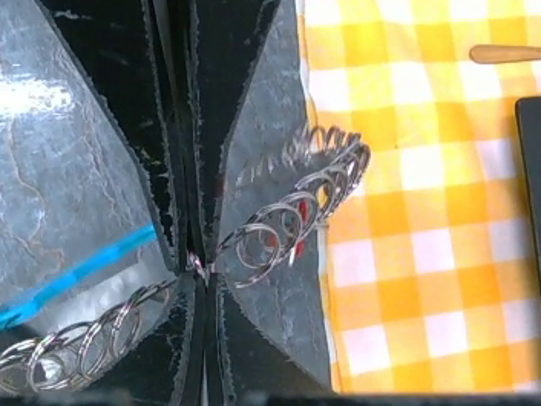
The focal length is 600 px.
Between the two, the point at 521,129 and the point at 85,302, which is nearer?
the point at 85,302

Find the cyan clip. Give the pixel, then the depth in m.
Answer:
(72, 279), 0.314 m

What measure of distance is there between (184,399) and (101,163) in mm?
264

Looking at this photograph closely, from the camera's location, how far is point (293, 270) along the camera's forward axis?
34.6cm

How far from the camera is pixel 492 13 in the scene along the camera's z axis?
38.8 centimetres

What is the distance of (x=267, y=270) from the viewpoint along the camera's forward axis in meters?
0.341

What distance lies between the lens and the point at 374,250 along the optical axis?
1.158 ft

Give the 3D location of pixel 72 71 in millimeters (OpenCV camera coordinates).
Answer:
(-109, -73, 322)

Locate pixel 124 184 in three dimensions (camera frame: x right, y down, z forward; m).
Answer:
(-0.080, -0.010, 0.325)

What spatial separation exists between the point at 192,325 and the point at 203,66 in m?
0.046

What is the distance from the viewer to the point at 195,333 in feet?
0.342

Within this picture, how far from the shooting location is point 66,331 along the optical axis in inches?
12.09

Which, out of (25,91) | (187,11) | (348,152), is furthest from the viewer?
(348,152)

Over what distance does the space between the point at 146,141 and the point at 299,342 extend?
0.255 metres

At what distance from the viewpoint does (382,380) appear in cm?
34.7

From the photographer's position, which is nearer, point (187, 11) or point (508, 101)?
point (187, 11)

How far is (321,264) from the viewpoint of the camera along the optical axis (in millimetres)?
348

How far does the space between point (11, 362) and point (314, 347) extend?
16.6cm
